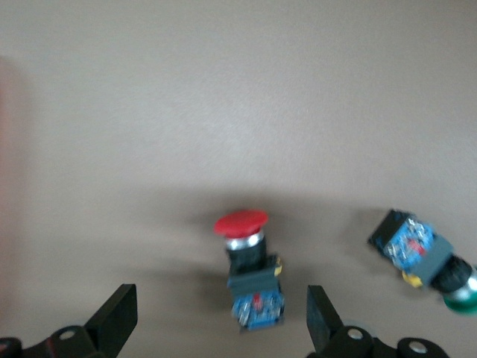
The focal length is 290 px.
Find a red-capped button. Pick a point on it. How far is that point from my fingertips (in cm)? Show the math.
Where the fingertips would meet: pixel (222, 291), depth ~ 16.4 cm
Red-capped button: pixel (246, 223), depth ~ 19.9 cm
Ahead = object depth - fingertip depth = 19.9 - 16.4 = 3.5 cm
Right of the fingertips ~ 1.4 cm
Down from the fingertips ~ -3.4 cm
Straight-line distance = sqrt(ahead**2 + right**2 + down**2) = sqrt(3.5**2 + 1.4**2 + (-3.4)**2) = 5.1 cm
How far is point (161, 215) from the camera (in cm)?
22.3
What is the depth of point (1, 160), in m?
0.222
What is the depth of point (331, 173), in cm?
22.0
